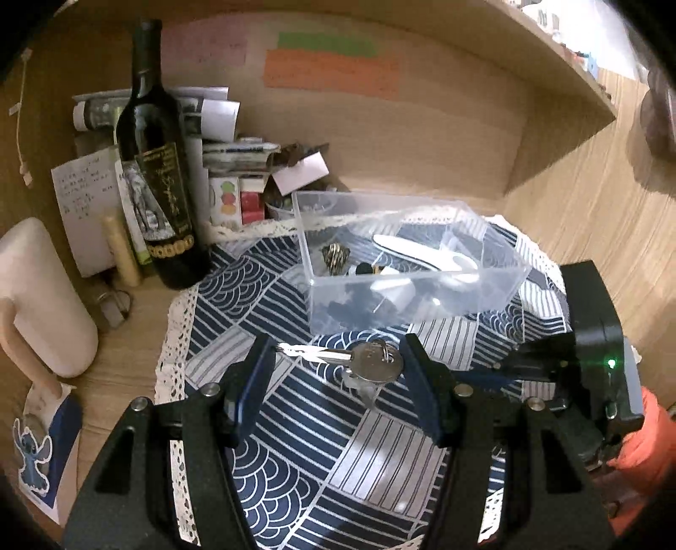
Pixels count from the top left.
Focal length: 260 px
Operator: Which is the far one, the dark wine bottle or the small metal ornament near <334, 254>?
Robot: the small metal ornament
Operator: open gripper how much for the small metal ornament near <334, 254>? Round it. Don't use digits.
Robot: three centimetres
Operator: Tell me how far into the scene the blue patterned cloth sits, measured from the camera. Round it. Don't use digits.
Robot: fourteen centimetres
